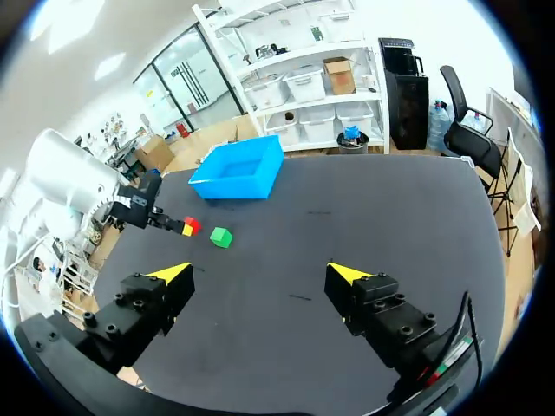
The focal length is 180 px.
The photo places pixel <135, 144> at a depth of 2.909 metres.
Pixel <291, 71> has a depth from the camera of 1.271 metres.
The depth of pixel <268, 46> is 1.050 metres.
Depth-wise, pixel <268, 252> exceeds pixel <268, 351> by 0.122 metres.
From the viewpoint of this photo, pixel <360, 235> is 0.273 metres away.
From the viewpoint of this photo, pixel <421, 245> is 0.208 metres away.
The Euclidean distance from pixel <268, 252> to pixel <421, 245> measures 0.268 metres.
